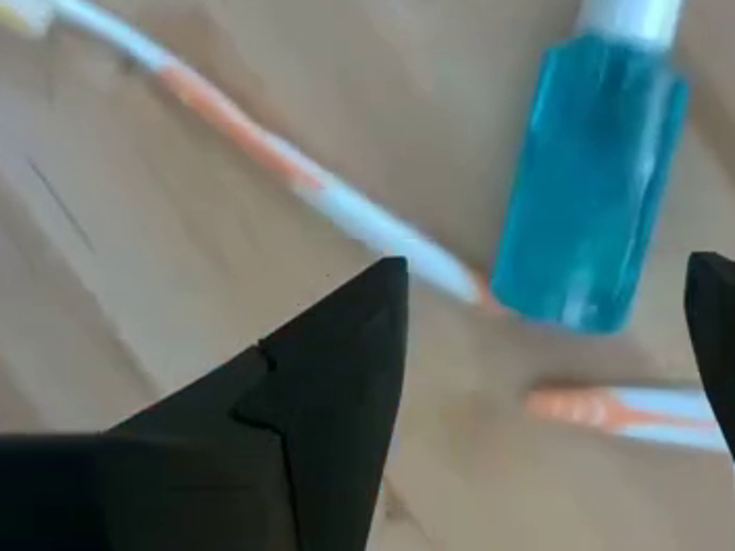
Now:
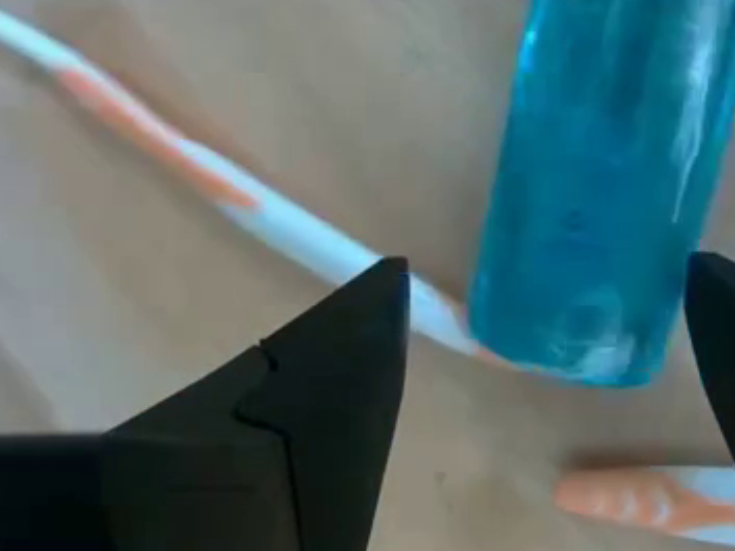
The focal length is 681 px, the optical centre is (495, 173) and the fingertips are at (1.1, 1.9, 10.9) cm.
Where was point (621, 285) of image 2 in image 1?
[598, 266]
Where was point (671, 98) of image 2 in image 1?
[634, 143]
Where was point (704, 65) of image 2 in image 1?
[655, 121]
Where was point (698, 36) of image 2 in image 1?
[652, 102]
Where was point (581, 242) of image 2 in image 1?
[571, 236]
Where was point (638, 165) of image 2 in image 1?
[612, 187]
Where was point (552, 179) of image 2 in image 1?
[552, 190]
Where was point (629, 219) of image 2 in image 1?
[605, 223]
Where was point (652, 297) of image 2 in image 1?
[620, 274]
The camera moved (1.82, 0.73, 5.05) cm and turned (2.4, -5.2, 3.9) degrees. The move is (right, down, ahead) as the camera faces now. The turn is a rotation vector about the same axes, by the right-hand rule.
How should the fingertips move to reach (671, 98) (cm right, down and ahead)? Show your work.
Match in image 1: (634, 143)
Lens distortion: small
With the camera's turn undone = (634, 143) rotated by (-2.4, 5.2, -3.9) degrees = (698, 159)
Parallax in y = 159 − 98 = 61 px
Pixels from centre = 159 − 173 = -14 px
Depth = (focal length × move down − pixels from centre × move ahead) ÷ parallax = (681 × 0.73 − (-14) × 5.05) ÷ 61 = (497.13 − (-70.7)) ÷ 61 = 567.83 ÷ 61 = 9.3 cm
Right of the camera = (x − centre x) × depth ÷ focal length = (671 − 495) × 9.3 ÷ 681 = 2.4 cm
Down from the camera = (y − centre y) × depth ÷ focal length = (98 − 173) × 9.3 ÷ 681 = -1.0 cm
From the fingertips = (right, down, depth) − fingertips = (2.4, -1.0, 9.3) − (1.1, 1.9, 10.9) = (1.3, -2.9, -1.6) cm
Between the fingers? no
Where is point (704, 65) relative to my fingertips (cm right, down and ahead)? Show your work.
Match in image 1: (655, 121)
Lens distortion: small
With the camera's turn undone = (655, 121) rotated by (-2.4, 5.2, -3.9) degrees = (718, 136)
Parallax in y = 136 − 65 = 71 px
Pixels from centre = 136 − 173 = -37 px
Depth = (focal length × move down − pixels from centre × move ahead) ÷ parallax = (681 × 0.73 − (-37) × 5.05) ÷ 71 = (497.13 − (-186.85)) ÷ 71 = 683.98 ÷ 71 = 9.6 cm
Right of the camera = (x − centre x) × depth ÷ focal length = (704 − 495) × 9.6 ÷ 681 = 2.9 cm
Down from the camera = (y − centre y) × depth ÷ focal length = (65 − 173) × 9.6 ÷ 681 = -1.5 cm
From the fingertips = (right, down, depth) − fingertips = (2.9, -1.5, 9.6) − (1.1, 1.9, 10.9) = (1.8, -3.4, -1.3) cm
Between the fingers? no
